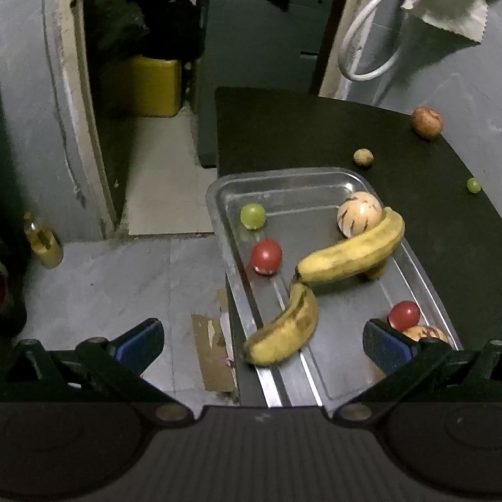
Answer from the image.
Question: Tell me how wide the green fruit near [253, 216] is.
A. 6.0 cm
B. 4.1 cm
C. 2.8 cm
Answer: C. 2.8 cm

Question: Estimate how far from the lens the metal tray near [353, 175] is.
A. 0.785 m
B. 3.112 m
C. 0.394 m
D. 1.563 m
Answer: C. 0.394 m

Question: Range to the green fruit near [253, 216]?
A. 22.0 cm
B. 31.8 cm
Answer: B. 31.8 cm

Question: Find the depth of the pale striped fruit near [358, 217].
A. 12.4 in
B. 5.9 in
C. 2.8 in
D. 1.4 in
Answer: A. 12.4 in

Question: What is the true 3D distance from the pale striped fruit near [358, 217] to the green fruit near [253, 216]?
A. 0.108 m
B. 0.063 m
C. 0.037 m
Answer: A. 0.108 m

